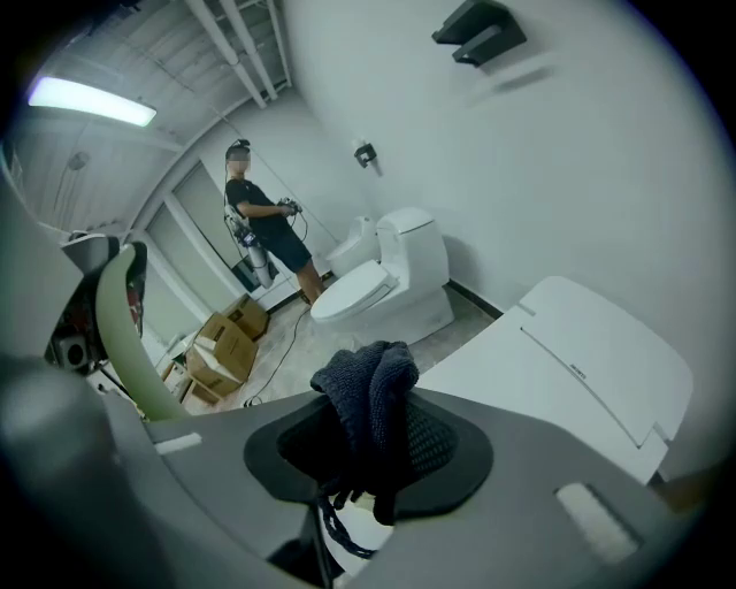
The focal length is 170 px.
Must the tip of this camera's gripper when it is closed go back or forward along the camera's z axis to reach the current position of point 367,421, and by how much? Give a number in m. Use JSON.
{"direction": "back", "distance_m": 0.026}

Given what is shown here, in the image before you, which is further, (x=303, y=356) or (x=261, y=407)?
(x=303, y=356)

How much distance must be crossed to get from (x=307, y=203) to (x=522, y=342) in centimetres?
251.3

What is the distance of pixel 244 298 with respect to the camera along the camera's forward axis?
83.79 inches

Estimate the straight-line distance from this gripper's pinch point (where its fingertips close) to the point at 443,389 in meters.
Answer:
0.248

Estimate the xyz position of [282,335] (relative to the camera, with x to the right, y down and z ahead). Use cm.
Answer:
(-98.0, 42.6, 186.0)

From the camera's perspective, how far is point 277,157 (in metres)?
1.715

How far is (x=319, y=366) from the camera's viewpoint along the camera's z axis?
1205 mm

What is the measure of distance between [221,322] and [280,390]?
107.7 centimetres

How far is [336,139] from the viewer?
5.061 feet

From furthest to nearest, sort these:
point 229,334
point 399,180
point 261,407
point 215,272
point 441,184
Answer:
point 215,272 > point 229,334 > point 399,180 > point 441,184 > point 261,407

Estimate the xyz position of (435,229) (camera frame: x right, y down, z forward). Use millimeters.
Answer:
(274, -278, 647)

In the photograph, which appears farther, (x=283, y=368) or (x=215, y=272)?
(x=215, y=272)

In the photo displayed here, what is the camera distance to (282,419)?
60 millimetres

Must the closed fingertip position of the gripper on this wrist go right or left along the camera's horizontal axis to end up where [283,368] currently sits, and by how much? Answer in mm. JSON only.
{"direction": "left", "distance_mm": 723}

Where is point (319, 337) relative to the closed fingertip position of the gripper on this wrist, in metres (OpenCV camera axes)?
(-0.421, 0.296, 1.381)

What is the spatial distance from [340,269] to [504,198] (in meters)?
1.486

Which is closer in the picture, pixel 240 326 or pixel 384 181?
pixel 384 181

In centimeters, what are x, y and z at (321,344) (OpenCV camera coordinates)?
(-38.5, 38.7, 140.1)

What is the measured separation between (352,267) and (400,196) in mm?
822

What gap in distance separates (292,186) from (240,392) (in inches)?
96.85

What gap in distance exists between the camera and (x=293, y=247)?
4.310ft

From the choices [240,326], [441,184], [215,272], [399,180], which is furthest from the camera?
[215,272]

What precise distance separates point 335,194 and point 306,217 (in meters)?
0.495

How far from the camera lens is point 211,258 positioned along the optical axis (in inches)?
85.30

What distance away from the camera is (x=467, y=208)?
60.8 cm

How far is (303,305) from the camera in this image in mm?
2259
